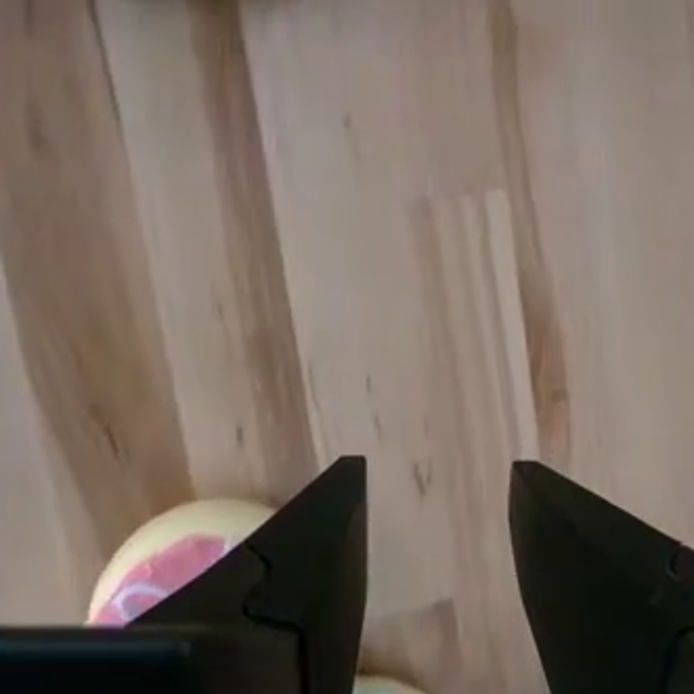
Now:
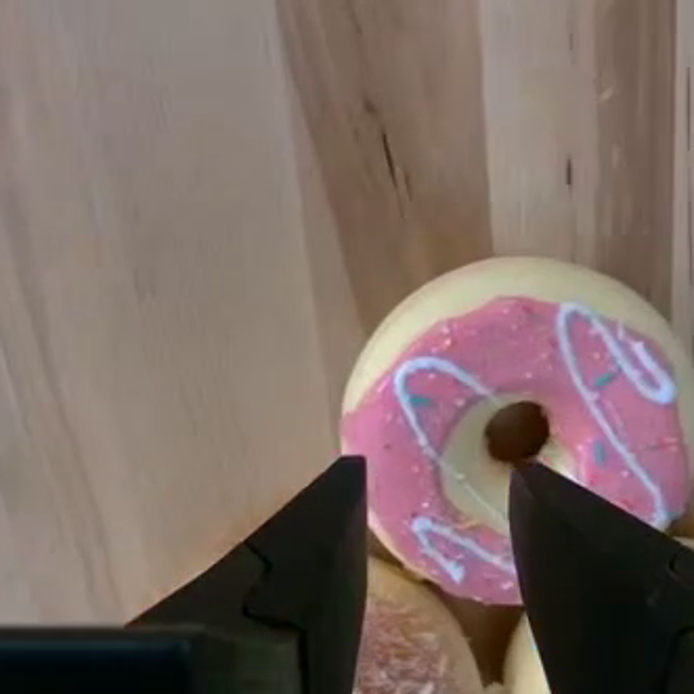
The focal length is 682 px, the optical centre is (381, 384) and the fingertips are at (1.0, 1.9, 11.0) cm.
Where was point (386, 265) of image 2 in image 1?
[116, 508]
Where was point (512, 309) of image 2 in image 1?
[198, 544]
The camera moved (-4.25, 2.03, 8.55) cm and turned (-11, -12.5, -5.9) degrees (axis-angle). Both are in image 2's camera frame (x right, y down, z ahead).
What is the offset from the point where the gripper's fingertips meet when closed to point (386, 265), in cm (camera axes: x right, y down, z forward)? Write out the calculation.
In image 1: (116, 508)
Lens distortion: small
Without the rotation = (116, 508) rotated by (11, 12.5, 5.9) degrees = (275, 354)
Shift in x = 275 - 386 = -111 px
Pixels from centre = 275 - 381 = -106 px
Depth = (focal length * move right - pixels from centre * move ahead) / shift = (682 * (-4.25) - (-106) * 8.55) / (-111) = (-2898.5 - (-906.3)) / (-111) = -1992.2 / (-111) = 17.9 cm
Right of the camera = (x - centre x) * depth / focal length = (386 - 381) * 17.9 / 682 = 0.1 cm
Down from the camera = (y - centre y) * depth / focal length = (265 - 384) * 17.9 / 682 = -3.1 cm
From the fingertips = (right, down, depth) - fingertips = (0.1, -3.1, 17.9) - (1.0, 1.9, 11.0) = (-0.9, -5.0, 6.9) cm
Between the fingers? no
